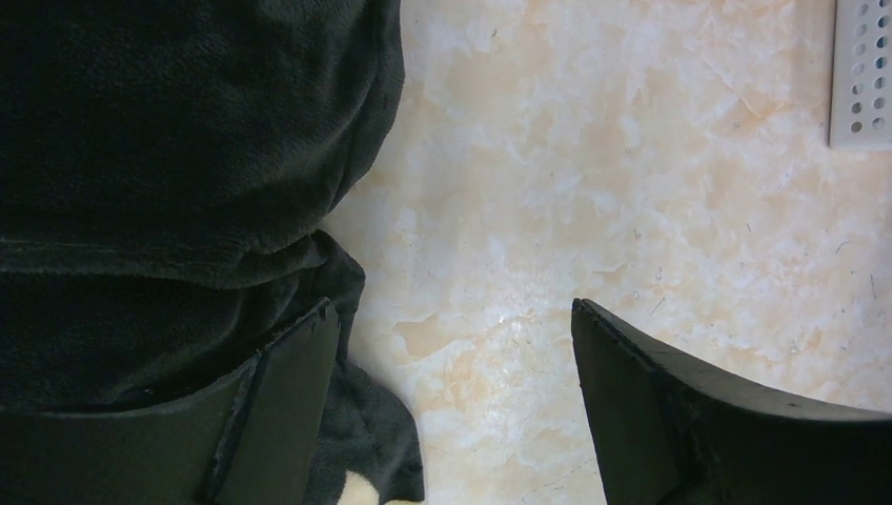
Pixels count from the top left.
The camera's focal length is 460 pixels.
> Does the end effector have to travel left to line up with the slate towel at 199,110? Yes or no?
yes
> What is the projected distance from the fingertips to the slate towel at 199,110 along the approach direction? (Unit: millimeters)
26
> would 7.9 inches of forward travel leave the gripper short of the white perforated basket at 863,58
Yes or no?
yes
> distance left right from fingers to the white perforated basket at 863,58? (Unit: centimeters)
31.6 to the right
